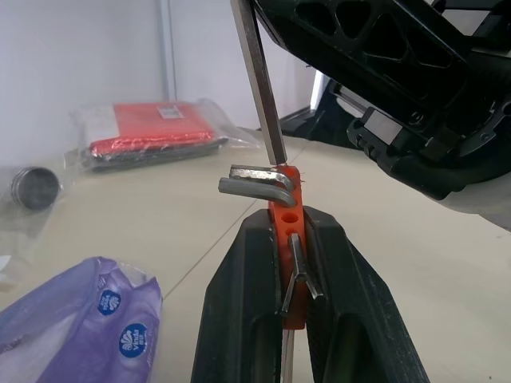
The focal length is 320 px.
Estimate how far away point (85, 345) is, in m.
0.212
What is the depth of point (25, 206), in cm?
41.1
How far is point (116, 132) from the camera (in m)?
0.543
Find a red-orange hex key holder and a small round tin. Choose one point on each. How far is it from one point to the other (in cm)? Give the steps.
Red-orange hex key holder: at (289, 239), depth: about 7.7 cm
Small round tin: at (36, 187), depth: about 42.6 cm
Offset across the image: about 30.5 cm
Depth offset = 42.6 - 7.7 = 34.9 cm
Total distance = sqrt(offset across the image^2 + depth offset^2) = sqrt(30.5^2 + 34.9^2) = 46.3 cm
